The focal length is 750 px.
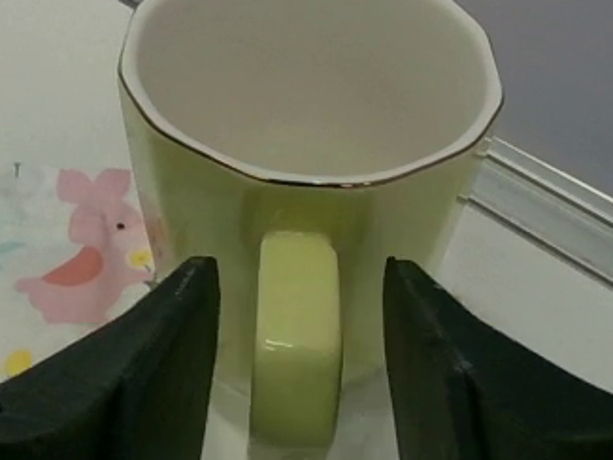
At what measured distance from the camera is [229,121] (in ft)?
0.620

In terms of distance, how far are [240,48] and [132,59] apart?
0.132 feet

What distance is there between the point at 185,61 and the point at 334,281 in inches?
2.75

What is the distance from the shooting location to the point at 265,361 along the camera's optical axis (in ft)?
0.411

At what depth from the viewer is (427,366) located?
0.093 meters

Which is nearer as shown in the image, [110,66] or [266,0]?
[266,0]

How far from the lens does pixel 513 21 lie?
0.280m

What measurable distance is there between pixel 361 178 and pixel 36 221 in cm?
16.2

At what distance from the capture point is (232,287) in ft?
0.525

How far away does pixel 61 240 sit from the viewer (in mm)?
258

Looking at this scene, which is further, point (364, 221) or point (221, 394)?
point (221, 394)

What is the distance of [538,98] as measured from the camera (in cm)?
29.5

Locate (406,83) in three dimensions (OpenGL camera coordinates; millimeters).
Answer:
(25, 36, -181)

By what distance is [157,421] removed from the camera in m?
0.091

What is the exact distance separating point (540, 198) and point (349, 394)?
0.406 ft

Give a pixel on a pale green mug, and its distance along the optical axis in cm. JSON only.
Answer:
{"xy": [304, 153], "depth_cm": 20.0}

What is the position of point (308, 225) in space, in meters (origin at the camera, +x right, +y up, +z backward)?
(0.000, 0.001, -0.143)

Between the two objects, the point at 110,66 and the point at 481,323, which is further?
the point at 110,66
